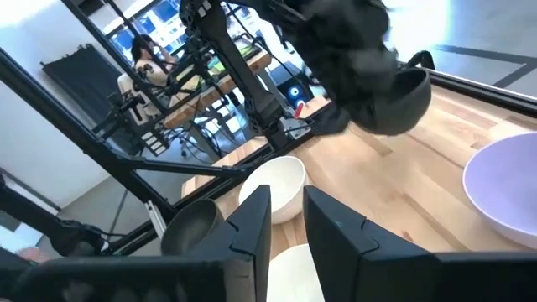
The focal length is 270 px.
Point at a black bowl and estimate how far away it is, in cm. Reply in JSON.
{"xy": [198, 218], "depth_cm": 63.9}
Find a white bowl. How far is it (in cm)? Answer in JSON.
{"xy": [280, 173], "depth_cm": 59.5}
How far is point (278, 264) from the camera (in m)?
0.396
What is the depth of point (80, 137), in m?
0.599
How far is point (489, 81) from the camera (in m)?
1.757
